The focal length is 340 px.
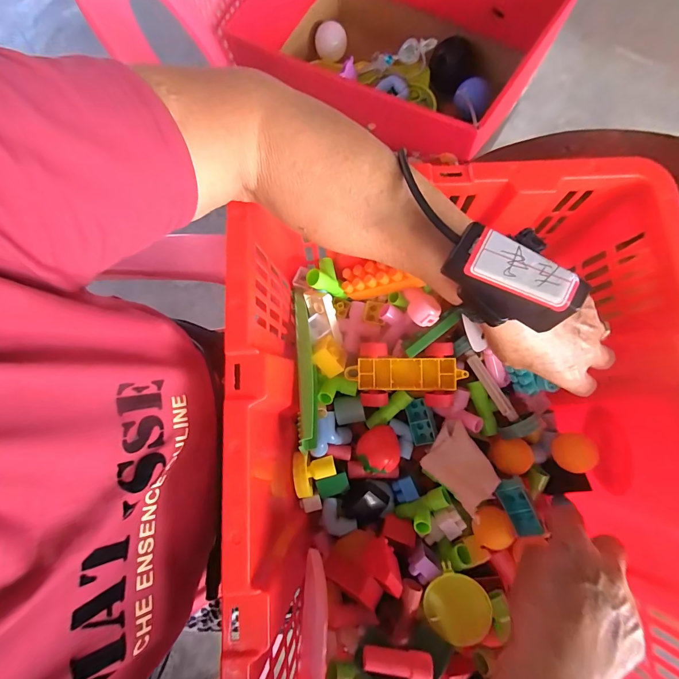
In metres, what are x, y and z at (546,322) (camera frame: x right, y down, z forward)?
(0.117, -0.010, 0.194)

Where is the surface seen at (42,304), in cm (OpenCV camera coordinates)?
(-14.2, -1.7, 16.5)

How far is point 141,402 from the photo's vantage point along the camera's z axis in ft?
0.752

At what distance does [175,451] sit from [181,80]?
0.229m

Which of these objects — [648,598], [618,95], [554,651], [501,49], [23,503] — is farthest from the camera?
[618,95]

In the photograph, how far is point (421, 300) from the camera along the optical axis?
13.09 inches

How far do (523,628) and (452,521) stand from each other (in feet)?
0.385

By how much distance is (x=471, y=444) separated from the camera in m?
0.329

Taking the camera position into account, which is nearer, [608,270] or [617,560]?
[617,560]

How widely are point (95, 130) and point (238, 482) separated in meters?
0.208

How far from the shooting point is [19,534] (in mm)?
164

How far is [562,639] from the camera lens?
0.207 meters

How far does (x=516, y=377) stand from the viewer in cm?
34.4

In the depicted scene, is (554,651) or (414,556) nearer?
(554,651)

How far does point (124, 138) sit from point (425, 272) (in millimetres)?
185

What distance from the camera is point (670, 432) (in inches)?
10.70

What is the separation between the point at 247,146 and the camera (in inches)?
8.06

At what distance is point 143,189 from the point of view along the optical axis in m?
0.182

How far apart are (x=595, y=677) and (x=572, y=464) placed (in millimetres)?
171

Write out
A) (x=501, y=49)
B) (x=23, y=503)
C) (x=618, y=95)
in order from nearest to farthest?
(x=23, y=503) < (x=501, y=49) < (x=618, y=95)

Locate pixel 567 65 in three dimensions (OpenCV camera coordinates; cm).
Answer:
(74.4, -89.4, 112.6)

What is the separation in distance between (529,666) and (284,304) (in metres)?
0.316

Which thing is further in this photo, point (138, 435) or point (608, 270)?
point (608, 270)
